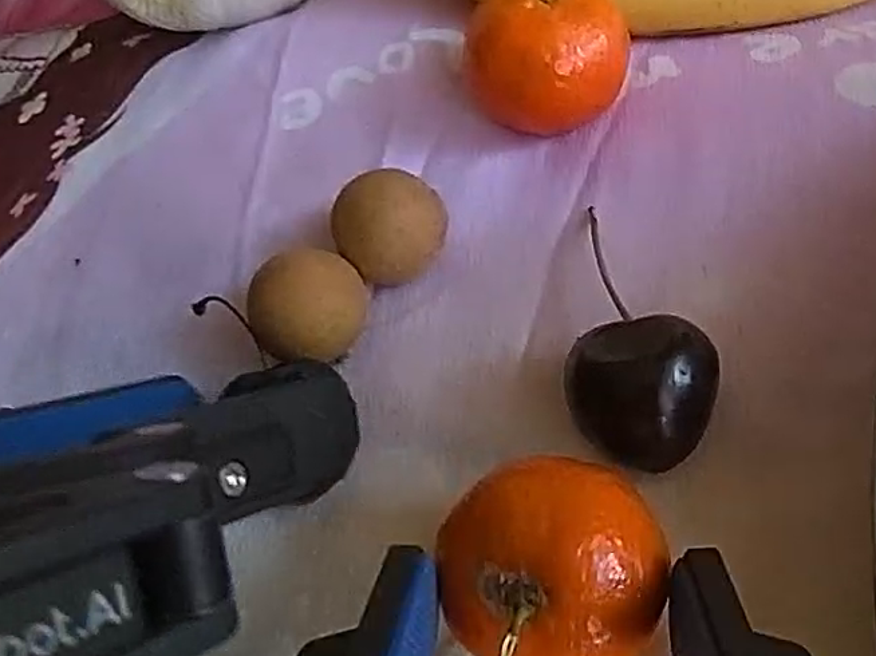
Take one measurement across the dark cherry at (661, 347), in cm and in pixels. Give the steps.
Physical span ≈ 2.5 cm
Opposite edges: (581, 335), (719, 357)
Span in pixels = √((719 - 581)² + (357 - 335)²) = 140 px
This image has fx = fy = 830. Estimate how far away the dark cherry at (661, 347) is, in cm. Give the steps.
Depth = focal length · physical span / span in pixels = 830 · 2.5 / 140 = 14.8 cm
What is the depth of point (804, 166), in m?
0.178
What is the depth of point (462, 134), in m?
0.200
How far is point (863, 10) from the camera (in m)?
0.207
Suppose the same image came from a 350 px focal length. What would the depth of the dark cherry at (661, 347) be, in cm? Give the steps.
Depth = focal length · physical span / span in pixels = 350 · 2.5 / 140 = 6.2 cm
